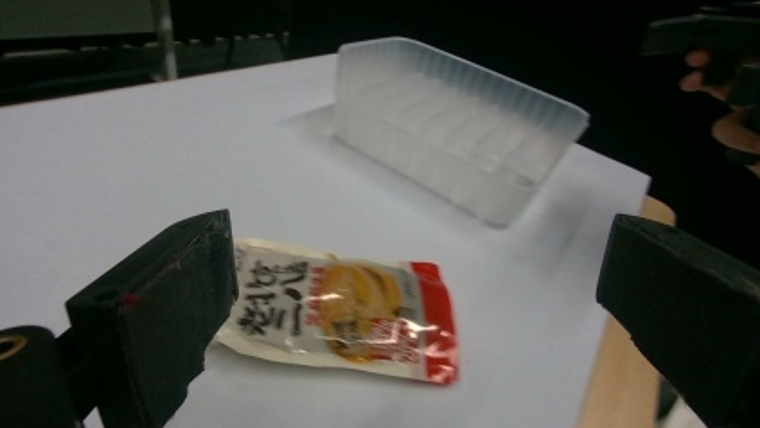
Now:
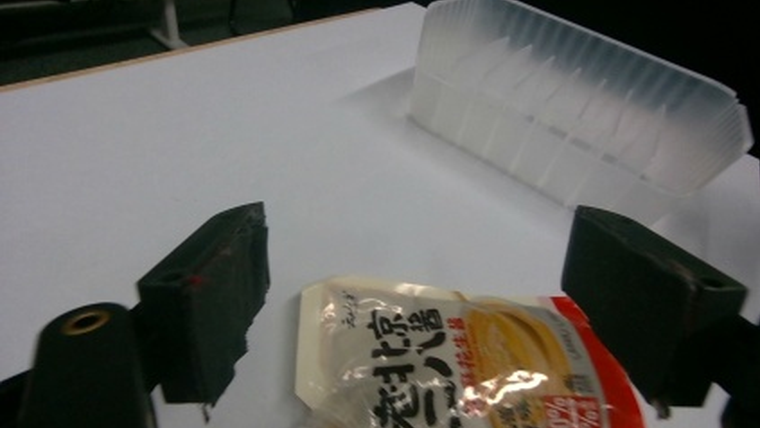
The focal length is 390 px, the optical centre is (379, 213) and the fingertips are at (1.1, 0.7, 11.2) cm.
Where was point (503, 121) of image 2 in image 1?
[398, 137]
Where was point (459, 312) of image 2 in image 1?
[325, 264]
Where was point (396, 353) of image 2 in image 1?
[263, 285]
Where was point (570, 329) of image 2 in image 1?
[413, 280]
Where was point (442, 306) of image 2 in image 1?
[313, 261]
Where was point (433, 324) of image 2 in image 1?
[299, 270]
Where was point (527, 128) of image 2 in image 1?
[415, 142]
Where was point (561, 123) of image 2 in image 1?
[440, 137]
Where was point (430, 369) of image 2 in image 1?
[287, 296]
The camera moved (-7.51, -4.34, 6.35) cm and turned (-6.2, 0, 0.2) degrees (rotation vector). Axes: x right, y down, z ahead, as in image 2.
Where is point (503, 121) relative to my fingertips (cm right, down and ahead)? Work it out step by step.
In image 1: (398, 137)
Lens distortion: small
Without the rotation = (398, 137) rotated by (6.2, 0, -0.2) degrees = (398, 92)
Shift in x = 398 − 503 = -105 px
Pixels from centre = 398 − 379 = 19 px
Depth = (focal length × move right − pixels from centre × move ahead) / shift = (390 × (-7.51) − 19 × 6.35) / (-105) = (-2928.9 − 120.65) / (-105) = -3049.55 / (-105) = 29.0 cm
Right of the camera = (x − centre x) × depth / focal length = (503 − 379) × 29.0 / 390 = 9.2 cm
Down from the camera = (y − centre y) × depth / focal length = (121 − 213) × 29.0 / 390 = -6.8 cm
From the fingertips = (right, down, depth) − fingertips = (9.2, -6.8, 29.0) − (1.1, 0.7, 11.2) = (8.1, -7.5, 17.8) cm
Would the fingertips close on that exact spot? no
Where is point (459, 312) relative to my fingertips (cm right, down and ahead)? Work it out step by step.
In image 1: (325, 264)
Lens distortion: small
Without the rotation = (325, 264) rotated by (6.2, 0, -0.2) degrees = (326, 222)
Shift in x = 326 − 459 = -133 px
Pixels from centre = 326 − 379 = -53 px
Depth = (focal length × move right − pixels from centre × move ahead) / shift = (390 × (-7.51) − (-53) × 6.35) / (-133) = (-2928.9 − (-336.55)) / (-133) = -2592.35 / (-133) = 19.5 cm
Right of the camera = (x − centre x) × depth / focal length = (459 − 379) × 19.5 / 390 = 4.0 cm
Down from the camera = (y − centre y) × depth / focal length = (312 − 213) × 19.5 / 390 = 5.0 cm
From the fingertips = (right, down, depth) − fingertips = (4.0, 5.0, 19.5) − (1.1, 0.7, 11.2) = (2.9, 4.3, 8.3) cm
Would the fingertips close on that exact spot? no
